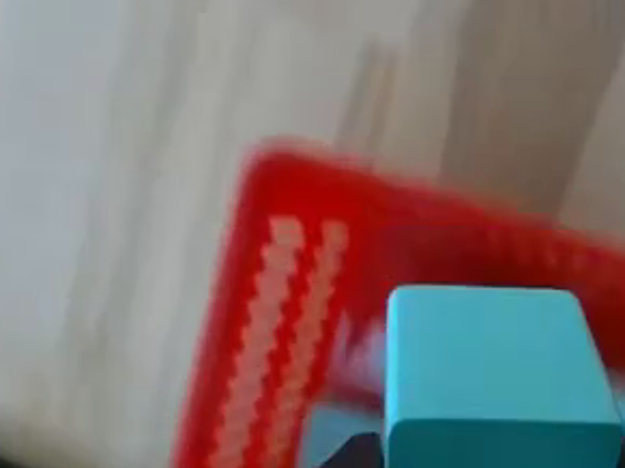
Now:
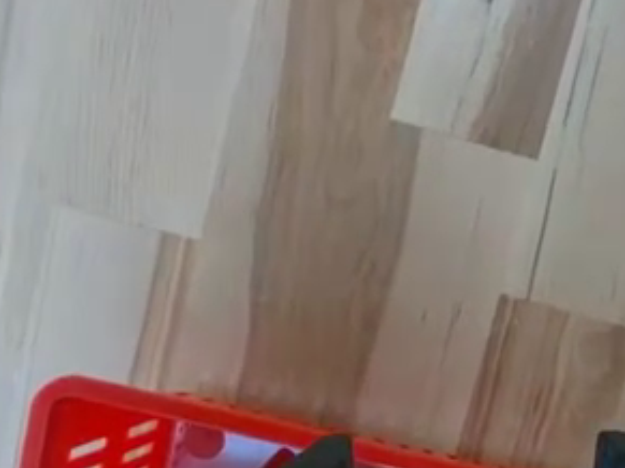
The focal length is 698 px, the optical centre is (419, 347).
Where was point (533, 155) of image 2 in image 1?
out of view
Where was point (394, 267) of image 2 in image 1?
[605, 85]
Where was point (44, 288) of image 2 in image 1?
[253, 100]
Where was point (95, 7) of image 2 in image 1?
out of view
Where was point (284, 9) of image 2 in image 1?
out of view
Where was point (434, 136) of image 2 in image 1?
out of view
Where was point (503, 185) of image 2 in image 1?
out of view
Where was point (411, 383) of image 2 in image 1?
[611, 215]
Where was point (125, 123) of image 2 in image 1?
out of view
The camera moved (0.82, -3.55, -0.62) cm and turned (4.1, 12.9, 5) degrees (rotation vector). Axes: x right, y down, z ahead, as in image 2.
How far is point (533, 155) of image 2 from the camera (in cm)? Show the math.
Same point in image 1: out of view, so can't triangulate
Depth by eye: about 20.1 cm
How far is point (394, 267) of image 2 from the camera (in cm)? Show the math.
Same point in image 1: (605, 85)
Lens distortion: small
Without the rotation = (605, 85) rotated by (-4.1, -12.9, -5) degrees = (421, 140)
Disparity in y = 140 - 267 = -127 px
Pixels from centre = 140 - 347 = -207 px
Depth = (focal length * move down - pixels from centre * move ahead) / disparity = (698 * (-3.55) - (-207) * (-0.62)) / (-127) = (-2477.9 - 128.34) / (-127) = -2606.24 / (-127) = 20.5 cm
